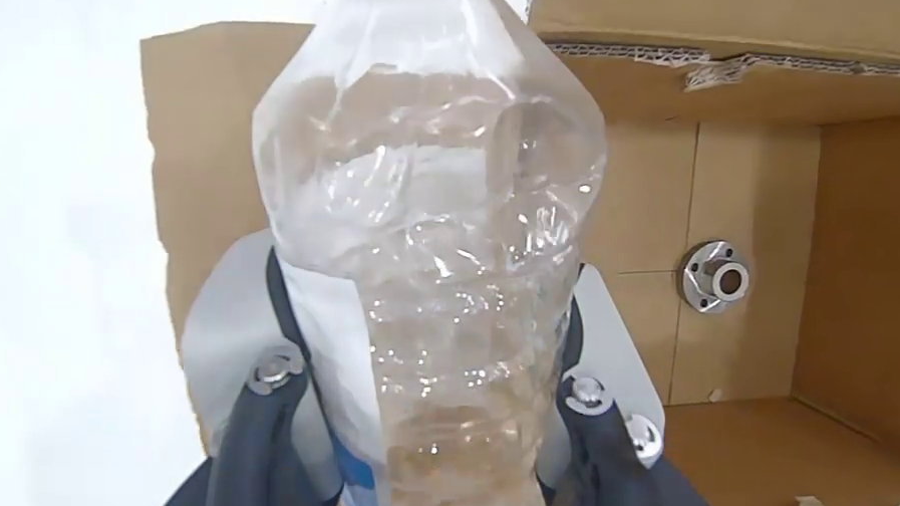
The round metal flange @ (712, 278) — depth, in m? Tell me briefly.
About 0.323 metres.
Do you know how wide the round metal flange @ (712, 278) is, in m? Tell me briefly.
0.049 metres, roughly.
